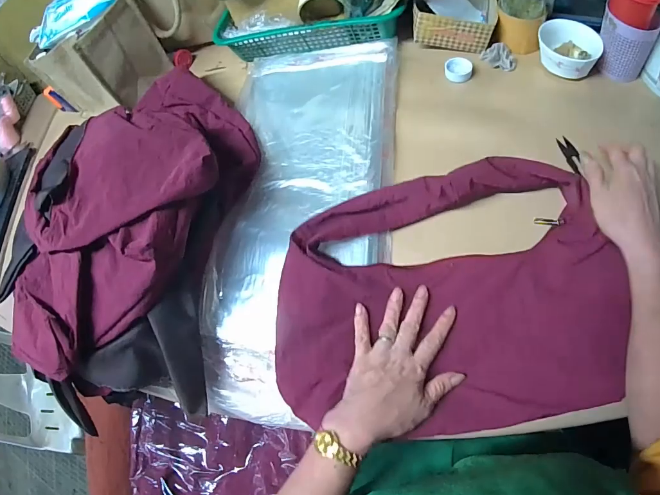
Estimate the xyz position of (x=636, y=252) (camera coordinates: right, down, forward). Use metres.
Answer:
(0.277, 0.010, 0.283)

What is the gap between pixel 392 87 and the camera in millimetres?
535

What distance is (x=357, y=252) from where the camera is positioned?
461 millimetres

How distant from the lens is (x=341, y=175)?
501 millimetres

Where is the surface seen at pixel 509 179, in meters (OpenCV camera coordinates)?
(0.201, -0.076, 0.407)

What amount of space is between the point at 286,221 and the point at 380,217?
12.4 centimetres

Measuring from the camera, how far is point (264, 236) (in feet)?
1.64

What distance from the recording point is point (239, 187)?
20.01 inches

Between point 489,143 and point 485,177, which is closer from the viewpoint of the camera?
point 485,177

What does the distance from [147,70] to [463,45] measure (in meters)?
0.57

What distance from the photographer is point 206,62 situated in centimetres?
71.7

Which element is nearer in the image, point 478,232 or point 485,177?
point 485,177

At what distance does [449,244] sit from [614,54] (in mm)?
386

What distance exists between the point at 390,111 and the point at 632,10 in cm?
38.3

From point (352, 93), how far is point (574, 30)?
36.6cm

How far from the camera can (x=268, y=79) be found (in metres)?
0.60

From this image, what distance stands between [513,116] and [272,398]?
48.5 centimetres

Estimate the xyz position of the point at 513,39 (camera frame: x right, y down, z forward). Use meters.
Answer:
(0.271, -0.324, 0.502)

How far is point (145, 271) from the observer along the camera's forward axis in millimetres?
381

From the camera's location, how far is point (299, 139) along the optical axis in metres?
0.54
